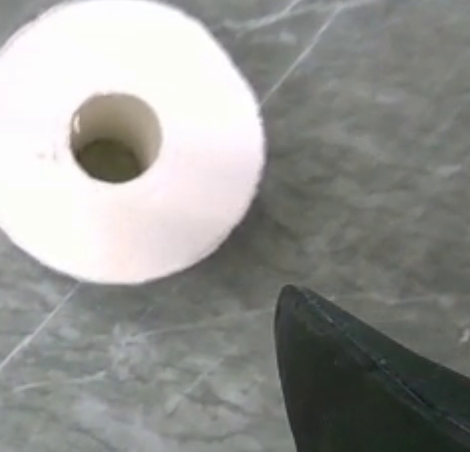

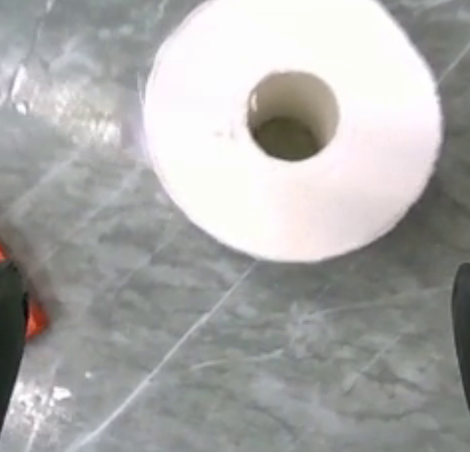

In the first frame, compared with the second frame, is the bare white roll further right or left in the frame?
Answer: left
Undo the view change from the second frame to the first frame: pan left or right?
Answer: left
